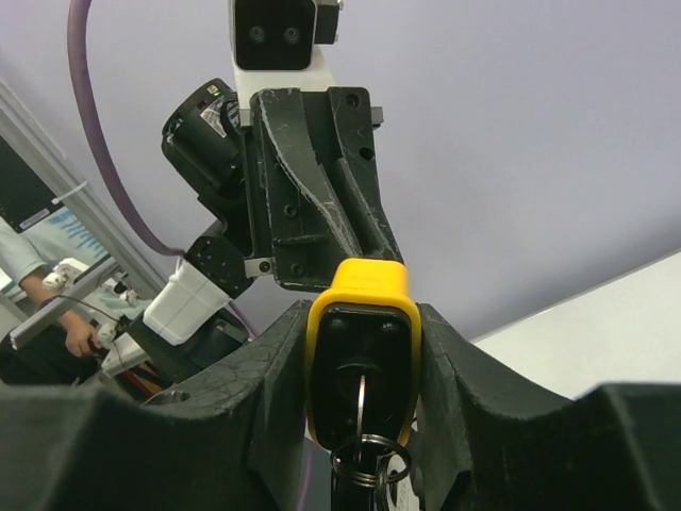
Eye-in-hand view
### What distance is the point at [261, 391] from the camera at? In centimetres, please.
8 centimetres

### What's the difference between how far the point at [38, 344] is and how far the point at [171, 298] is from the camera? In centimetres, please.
185 centimetres

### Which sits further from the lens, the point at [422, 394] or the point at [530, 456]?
the point at [422, 394]

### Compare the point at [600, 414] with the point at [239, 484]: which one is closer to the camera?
the point at [600, 414]

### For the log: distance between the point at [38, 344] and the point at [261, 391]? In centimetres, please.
271 centimetres

